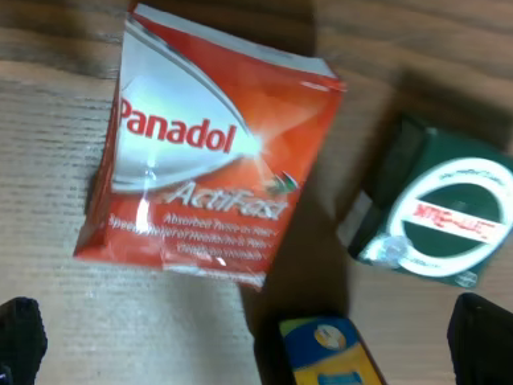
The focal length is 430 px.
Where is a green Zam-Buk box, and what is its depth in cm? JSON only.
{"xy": [448, 193], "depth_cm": 16.8}
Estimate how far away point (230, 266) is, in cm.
15.1
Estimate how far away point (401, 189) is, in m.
0.166
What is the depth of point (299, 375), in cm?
17.6
